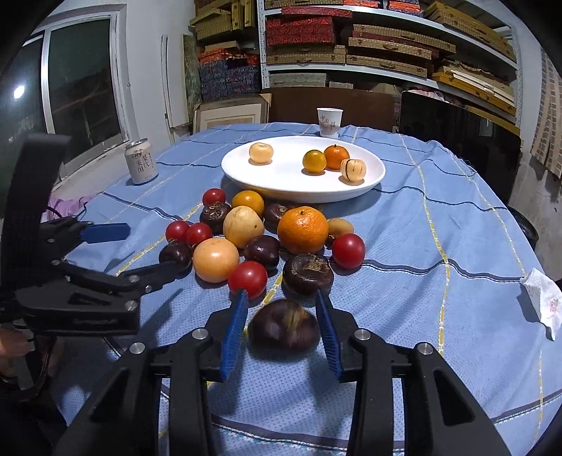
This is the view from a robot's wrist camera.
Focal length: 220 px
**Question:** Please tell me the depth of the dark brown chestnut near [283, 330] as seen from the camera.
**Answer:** 11.9 cm

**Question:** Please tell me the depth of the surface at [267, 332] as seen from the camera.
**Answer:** 11.9 cm

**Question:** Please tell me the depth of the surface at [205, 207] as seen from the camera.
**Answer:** 24.7 cm

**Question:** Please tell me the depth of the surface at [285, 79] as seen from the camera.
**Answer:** 120.0 cm

